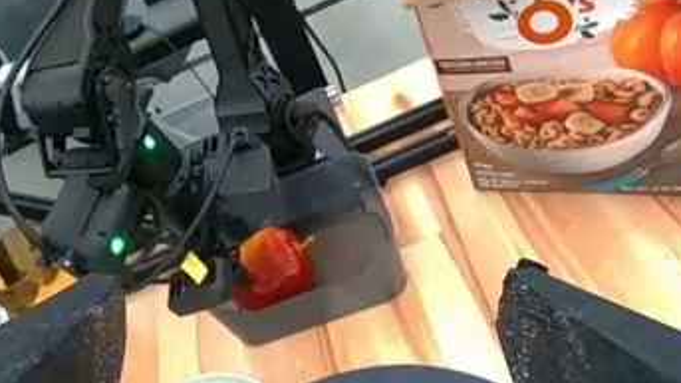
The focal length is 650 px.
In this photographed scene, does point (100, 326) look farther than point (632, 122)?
No

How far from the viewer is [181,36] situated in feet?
3.542

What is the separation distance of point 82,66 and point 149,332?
37.8cm

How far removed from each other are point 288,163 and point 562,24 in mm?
317

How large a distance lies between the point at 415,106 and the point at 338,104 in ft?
0.352

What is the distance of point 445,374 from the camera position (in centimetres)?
55.9

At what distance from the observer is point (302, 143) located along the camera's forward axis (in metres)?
0.687

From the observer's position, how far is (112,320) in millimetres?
92

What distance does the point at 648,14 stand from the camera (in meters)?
0.477

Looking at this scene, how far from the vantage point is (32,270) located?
0.642 meters

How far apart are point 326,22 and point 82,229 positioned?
2.365 m

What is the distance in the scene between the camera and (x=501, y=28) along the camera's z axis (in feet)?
1.681

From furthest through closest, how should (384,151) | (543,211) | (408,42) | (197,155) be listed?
1. (408,42)
2. (384,151)
3. (543,211)
4. (197,155)

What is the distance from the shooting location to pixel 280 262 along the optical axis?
0.615 meters

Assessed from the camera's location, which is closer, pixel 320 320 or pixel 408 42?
pixel 320 320

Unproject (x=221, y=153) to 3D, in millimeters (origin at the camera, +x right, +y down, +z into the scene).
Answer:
(-107, -33, 561)

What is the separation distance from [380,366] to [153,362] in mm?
250

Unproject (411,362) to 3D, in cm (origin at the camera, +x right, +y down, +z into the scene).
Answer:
(6.0, 15.0, 57.9)

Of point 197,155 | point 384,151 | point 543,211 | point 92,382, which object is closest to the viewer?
point 92,382

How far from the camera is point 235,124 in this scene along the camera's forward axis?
2.105 ft

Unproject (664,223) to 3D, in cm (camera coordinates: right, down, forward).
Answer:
(27.8, 2.7, 59.8)

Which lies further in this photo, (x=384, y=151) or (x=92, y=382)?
(x=384, y=151)

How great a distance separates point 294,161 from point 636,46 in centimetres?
34.4
